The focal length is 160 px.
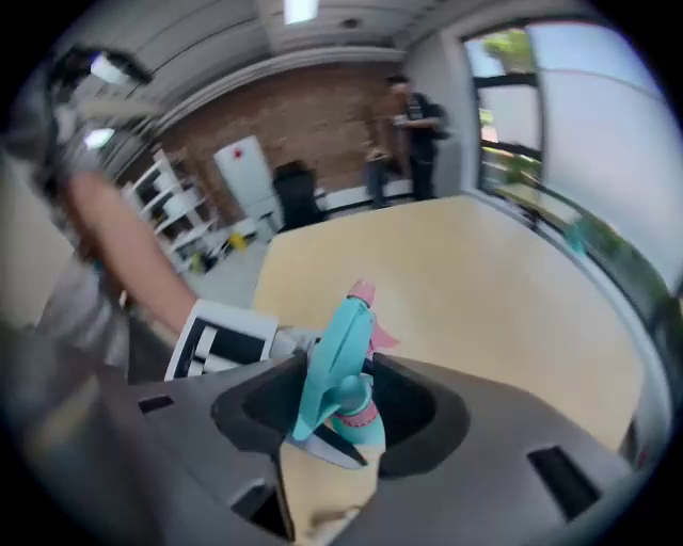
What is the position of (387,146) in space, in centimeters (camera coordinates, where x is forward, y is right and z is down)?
(220.8, 78.2, -215.7)

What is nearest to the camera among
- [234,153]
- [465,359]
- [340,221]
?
[465,359]

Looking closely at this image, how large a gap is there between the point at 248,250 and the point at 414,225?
8.713ft

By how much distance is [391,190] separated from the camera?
268.4 centimetres

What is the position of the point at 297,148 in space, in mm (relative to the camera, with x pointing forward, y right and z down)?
(2097, -683, -1995)

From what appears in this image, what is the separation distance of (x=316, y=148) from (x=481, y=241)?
271.6 cm

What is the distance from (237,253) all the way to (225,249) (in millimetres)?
315

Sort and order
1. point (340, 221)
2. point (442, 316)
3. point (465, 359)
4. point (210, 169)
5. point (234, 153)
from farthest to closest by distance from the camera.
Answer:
point (210, 169), point (234, 153), point (340, 221), point (442, 316), point (465, 359)

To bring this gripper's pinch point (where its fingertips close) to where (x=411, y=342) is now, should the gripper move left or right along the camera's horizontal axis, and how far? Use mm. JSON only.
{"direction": "right", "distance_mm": 131}

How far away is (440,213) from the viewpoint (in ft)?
1.820

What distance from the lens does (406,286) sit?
0.351 meters

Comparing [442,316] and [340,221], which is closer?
[442,316]

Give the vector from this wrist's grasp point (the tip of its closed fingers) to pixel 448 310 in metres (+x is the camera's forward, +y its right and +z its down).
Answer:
(0.177, 0.222, 0.017)

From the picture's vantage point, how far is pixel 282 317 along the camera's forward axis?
35.7 cm

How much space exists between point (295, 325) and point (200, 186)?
332.6 centimetres

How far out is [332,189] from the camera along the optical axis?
8.588 feet

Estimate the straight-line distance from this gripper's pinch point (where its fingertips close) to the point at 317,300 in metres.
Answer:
0.273

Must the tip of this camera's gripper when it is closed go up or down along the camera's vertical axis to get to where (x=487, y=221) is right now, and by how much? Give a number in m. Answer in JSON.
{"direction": "up", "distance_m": 0.262}

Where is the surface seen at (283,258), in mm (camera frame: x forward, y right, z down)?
(531, -196, -59)

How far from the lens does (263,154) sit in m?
2.033

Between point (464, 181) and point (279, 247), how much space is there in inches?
104.83

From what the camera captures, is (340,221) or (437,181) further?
(437,181)

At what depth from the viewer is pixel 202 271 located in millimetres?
2196

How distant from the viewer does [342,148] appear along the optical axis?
221.4 cm

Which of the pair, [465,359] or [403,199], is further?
[403,199]

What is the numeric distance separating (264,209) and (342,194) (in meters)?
1.339

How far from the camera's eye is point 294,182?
1.564 m
